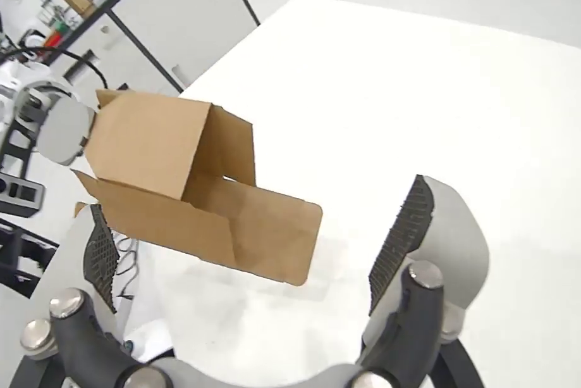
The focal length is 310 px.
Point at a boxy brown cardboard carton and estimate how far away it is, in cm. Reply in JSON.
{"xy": [172, 164], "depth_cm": 22.7}
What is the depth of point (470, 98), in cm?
35.9
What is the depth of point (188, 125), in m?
0.235
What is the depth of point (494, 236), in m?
0.272
